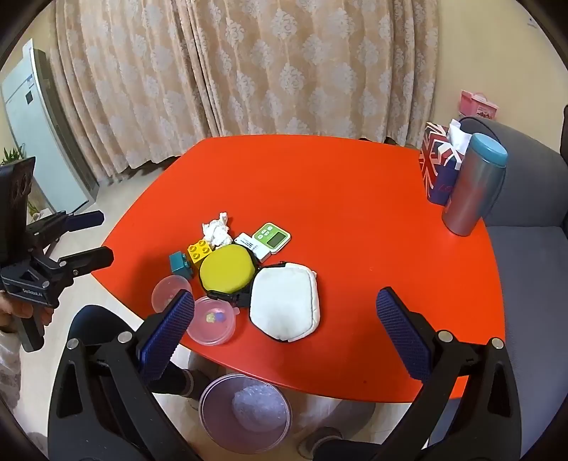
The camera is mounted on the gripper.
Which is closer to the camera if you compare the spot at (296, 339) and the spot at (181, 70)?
the spot at (296, 339)
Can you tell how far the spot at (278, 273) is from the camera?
23.2 cm
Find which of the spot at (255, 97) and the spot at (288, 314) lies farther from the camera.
the spot at (255, 97)
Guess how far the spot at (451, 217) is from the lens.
27.1 cm
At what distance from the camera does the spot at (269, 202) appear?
37.2 cm
